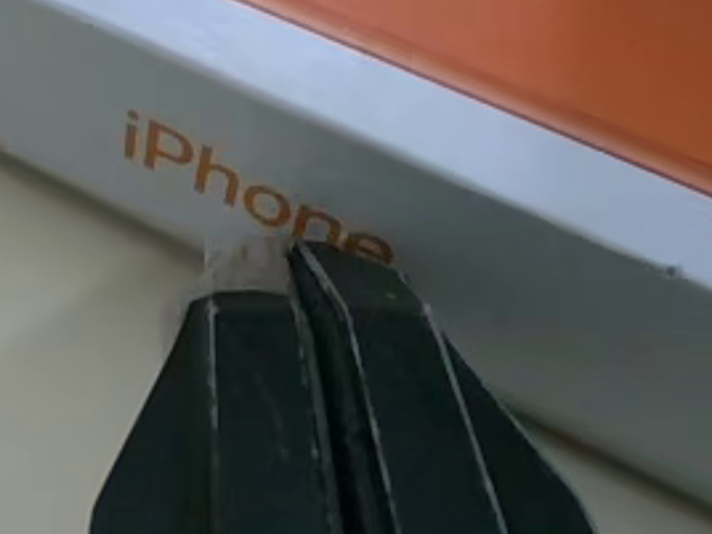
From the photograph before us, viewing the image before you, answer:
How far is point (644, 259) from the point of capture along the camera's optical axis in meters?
0.09

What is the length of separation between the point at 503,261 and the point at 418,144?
1.3 centimetres

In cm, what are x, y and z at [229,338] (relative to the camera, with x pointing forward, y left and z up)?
(7.3, 0.9, -0.5)

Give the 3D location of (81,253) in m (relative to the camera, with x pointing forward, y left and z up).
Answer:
(0.112, 0.030, 0.001)

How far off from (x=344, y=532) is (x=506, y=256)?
3.7 centimetres

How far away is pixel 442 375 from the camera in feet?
0.24

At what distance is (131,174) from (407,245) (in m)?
0.03

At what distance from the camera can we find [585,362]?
10.1cm

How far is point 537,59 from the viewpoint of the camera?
3.96 inches

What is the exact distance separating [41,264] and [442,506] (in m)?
0.06

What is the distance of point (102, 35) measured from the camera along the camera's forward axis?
93 millimetres

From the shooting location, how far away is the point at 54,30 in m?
0.10

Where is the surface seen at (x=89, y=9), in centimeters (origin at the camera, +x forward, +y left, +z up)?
(9.3, 2.4, 2.4)

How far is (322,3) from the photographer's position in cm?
9.9

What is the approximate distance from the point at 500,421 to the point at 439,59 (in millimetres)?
40

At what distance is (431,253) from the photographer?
9.7 centimetres

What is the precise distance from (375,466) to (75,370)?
4.8 cm

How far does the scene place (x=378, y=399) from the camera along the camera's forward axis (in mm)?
69
